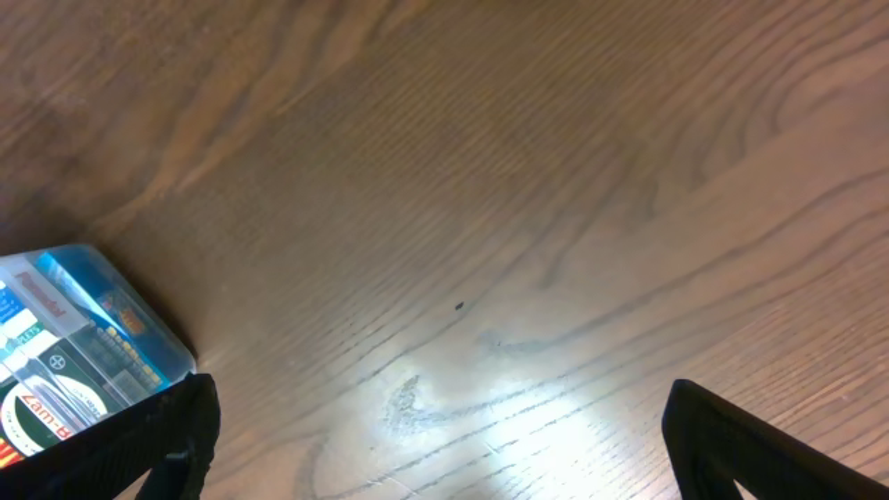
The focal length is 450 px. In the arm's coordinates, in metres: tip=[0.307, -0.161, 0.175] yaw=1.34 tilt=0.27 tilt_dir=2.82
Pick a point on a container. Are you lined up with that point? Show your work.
Container: at (93, 354)
Going straight down, the gripper lands at: (434, 255)
Error right in the image ≈ -0.185 m
Error up in the image ≈ -0.047 m
Image right, in the arm's axes = (cos(yaw), sin(yaw)) = (cos(1.34), sin(1.34)) = (0.229, 0.973)
Image up, in the arm's axes = (-sin(yaw), cos(yaw)) = (-0.973, 0.229)
Move = error right · image right + error up · image up = -0.185 · (0.229, 0.973) + (-0.047) · (-0.973, 0.229) = (0.003, -0.191) m
New position = tip + move = (0.307, -0.161) + (0.003, -0.191) = (0.310, -0.352) m
Length of the move = √(0.003² + (-0.191)²) = 0.191 m
Lined up (within 0.02 m)? 0.191 ≥ 0.02, so no
